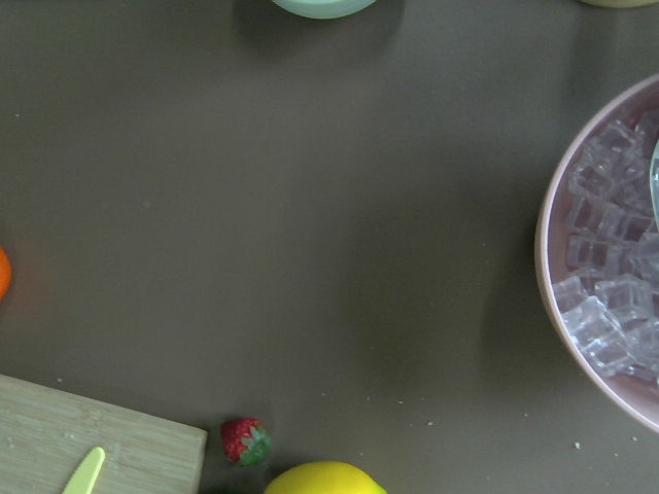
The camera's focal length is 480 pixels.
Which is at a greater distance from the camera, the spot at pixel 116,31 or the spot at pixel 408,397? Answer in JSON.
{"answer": "spot at pixel 116,31"}

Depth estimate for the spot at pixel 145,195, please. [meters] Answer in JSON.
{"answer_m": 0.383}

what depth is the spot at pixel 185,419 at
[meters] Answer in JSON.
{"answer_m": 0.362}

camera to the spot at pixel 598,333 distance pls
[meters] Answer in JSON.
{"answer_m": 0.264}

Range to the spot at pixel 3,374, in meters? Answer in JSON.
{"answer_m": 0.385}

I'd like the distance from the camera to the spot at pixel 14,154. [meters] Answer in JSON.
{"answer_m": 0.403}

